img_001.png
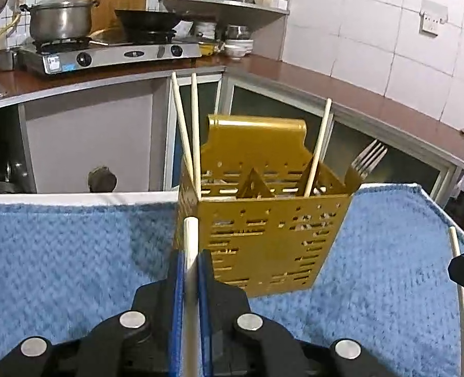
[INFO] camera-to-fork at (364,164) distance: 28 centimetres
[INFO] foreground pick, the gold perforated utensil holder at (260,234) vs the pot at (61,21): The gold perforated utensil holder
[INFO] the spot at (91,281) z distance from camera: 29 centimetres
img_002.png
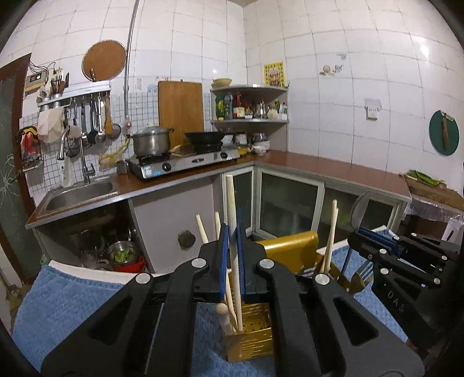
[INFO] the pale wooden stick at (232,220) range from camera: 12 centimetres
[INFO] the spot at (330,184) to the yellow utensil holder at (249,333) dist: 99 centimetres
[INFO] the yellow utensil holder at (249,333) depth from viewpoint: 12 centimetres
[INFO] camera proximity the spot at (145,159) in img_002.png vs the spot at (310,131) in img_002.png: The spot at (145,159) in img_002.png
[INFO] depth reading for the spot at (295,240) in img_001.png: 29 centimetres
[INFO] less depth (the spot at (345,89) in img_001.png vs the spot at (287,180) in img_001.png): The spot at (287,180) in img_001.png
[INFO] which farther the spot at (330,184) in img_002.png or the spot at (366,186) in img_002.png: The spot at (330,184) in img_002.png
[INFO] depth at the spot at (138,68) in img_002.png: 105 centimetres
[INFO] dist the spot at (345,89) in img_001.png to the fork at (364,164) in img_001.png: 125 centimetres
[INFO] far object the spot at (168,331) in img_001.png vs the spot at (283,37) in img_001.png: The spot at (283,37) in img_001.png
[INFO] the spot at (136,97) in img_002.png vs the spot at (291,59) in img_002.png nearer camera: The spot at (136,97) in img_002.png
